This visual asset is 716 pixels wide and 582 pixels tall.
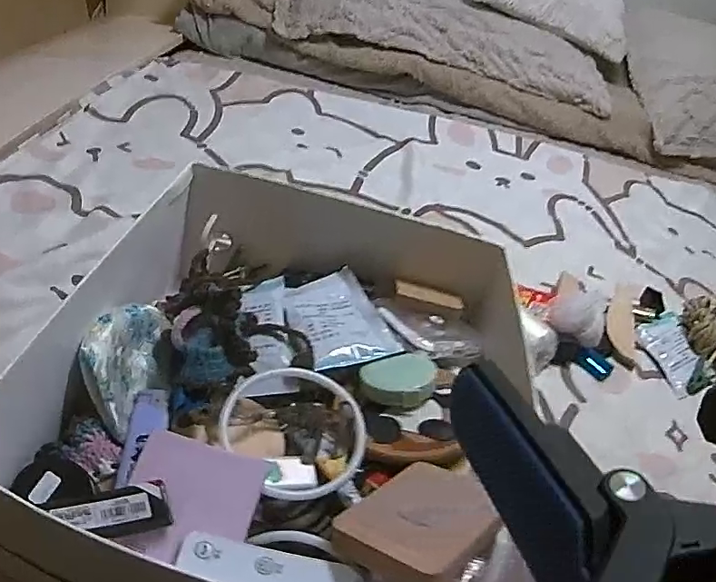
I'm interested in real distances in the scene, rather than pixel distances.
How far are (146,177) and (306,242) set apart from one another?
0.254 metres

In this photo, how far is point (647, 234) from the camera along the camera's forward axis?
73.1cm

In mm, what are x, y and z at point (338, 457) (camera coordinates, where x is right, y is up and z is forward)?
(-7, -93, 306)

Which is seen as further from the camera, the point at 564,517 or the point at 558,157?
the point at 558,157

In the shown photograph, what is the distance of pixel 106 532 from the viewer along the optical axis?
226mm

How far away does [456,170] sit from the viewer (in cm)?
77.2

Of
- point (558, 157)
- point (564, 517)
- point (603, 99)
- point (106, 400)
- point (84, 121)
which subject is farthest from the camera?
point (603, 99)

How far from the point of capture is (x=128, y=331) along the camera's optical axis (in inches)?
12.34

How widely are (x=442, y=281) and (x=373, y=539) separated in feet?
0.811

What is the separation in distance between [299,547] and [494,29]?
0.982 m

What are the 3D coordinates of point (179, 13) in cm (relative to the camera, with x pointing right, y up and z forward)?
(-34.8, 56.9, 99.7)

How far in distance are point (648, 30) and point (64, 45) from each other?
4.073 feet

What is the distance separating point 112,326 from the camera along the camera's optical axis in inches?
11.82

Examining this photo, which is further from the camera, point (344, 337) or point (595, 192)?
point (595, 192)

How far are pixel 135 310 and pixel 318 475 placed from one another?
5.88 inches

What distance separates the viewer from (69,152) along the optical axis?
0.565 m

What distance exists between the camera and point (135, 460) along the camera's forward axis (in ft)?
0.887

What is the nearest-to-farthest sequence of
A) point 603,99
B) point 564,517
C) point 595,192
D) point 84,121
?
point 564,517, point 84,121, point 595,192, point 603,99

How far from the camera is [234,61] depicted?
2.994 ft

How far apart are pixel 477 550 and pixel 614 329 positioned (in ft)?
1.181

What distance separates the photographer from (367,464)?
30.4cm

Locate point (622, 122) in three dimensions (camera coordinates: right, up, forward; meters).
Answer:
(0.531, 0.293, 0.961)

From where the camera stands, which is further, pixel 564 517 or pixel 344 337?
pixel 344 337
